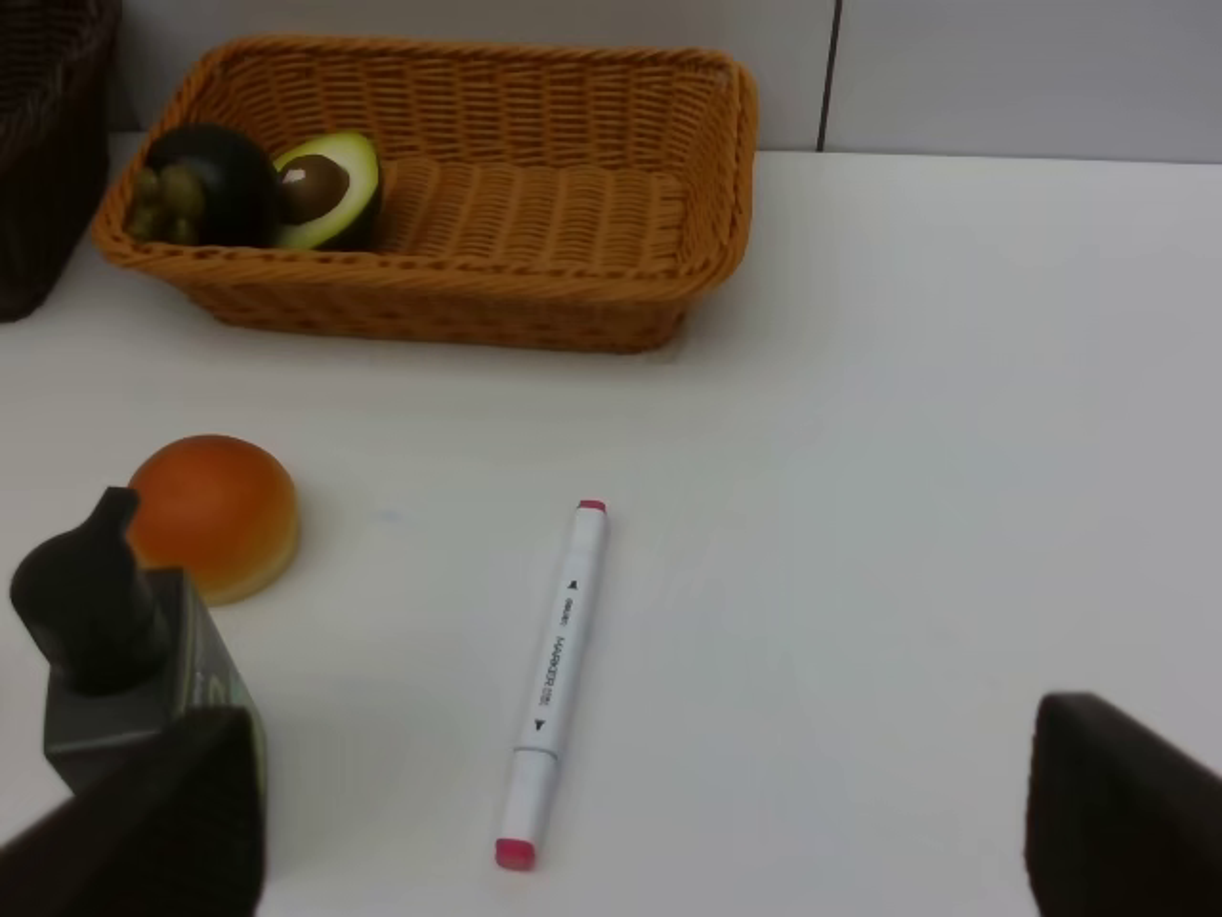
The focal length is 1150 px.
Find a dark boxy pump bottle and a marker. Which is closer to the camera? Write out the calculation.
Dark boxy pump bottle: pixel (128, 640), depth ≈ 31.4 cm
Marker: pixel (554, 682), depth ≈ 42.1 cm
Comparison: 31.4 < 42.1
Closer: dark boxy pump bottle
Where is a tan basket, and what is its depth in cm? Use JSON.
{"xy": [566, 205], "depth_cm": 63.5}
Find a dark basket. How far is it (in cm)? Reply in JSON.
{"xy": [58, 42], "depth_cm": 62.6}
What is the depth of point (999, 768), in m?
0.408
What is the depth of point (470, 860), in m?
0.390
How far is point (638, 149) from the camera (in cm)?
64.4
